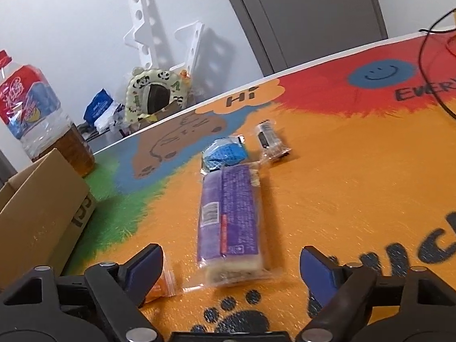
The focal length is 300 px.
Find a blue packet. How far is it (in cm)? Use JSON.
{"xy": [224, 153], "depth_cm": 29.2}
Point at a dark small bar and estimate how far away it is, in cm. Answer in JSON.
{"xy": [271, 141], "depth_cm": 28.4}
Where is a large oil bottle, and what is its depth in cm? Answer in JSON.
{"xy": [37, 113], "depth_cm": 43.8}
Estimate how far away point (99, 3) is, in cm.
159.6
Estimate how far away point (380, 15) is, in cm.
150.8
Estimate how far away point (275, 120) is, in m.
0.358
